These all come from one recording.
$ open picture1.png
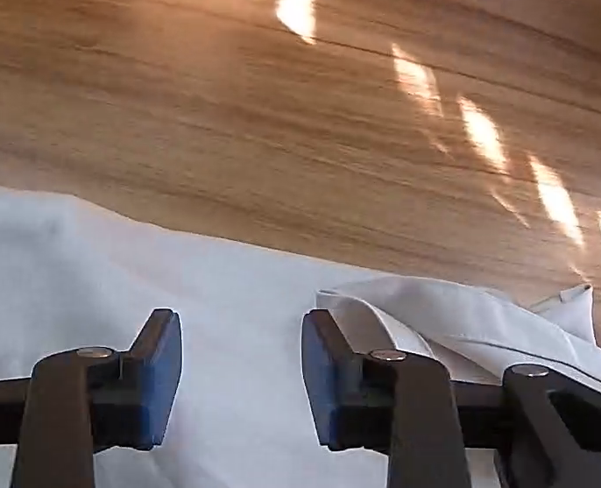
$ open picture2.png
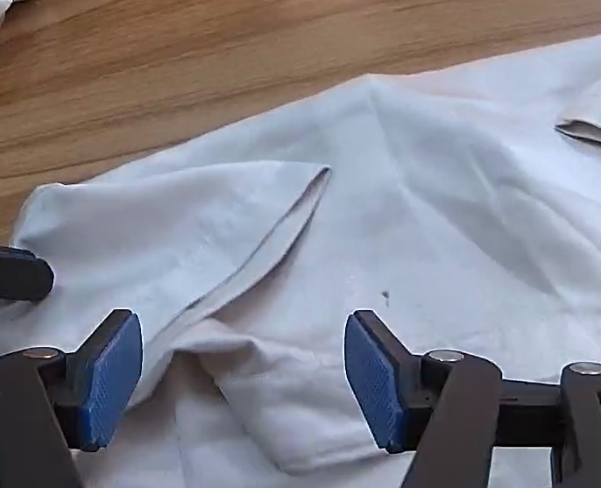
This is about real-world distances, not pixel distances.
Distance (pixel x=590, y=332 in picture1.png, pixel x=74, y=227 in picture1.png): 21.4 centimetres
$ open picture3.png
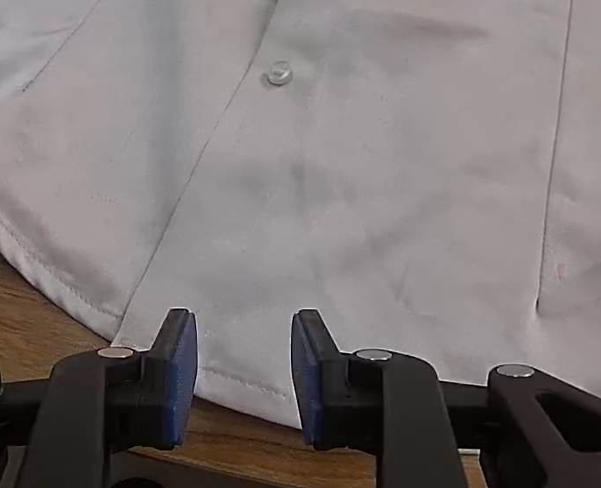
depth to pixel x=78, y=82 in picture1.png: 30.0 centimetres
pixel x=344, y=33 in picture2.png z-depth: 36.9 centimetres
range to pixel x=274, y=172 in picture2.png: 30.4 centimetres
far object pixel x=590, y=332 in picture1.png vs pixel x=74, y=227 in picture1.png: pixel x=590, y=332 in picture1.png
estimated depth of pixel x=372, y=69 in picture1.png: 38.0 centimetres
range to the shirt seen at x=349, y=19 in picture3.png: 26.8 centimetres
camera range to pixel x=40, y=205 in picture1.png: 21.9 centimetres
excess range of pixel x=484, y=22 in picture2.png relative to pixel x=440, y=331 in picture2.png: 10.3 centimetres
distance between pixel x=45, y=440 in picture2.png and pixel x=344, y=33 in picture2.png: 33.7 centimetres
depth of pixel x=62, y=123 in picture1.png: 28.0 centimetres
